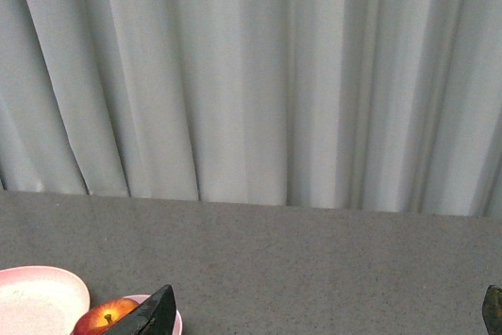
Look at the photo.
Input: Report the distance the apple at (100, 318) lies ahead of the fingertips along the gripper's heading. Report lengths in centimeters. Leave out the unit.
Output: 18.6
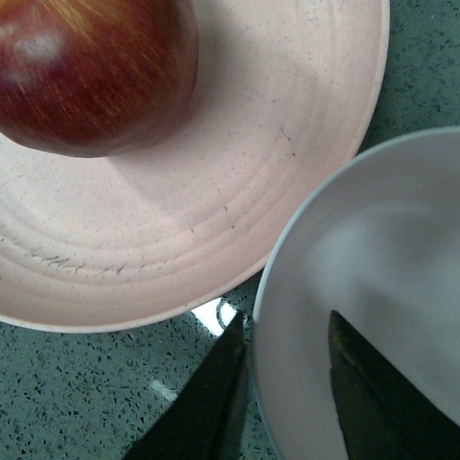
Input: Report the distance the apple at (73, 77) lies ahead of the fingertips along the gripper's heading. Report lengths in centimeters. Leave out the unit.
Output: 3.0
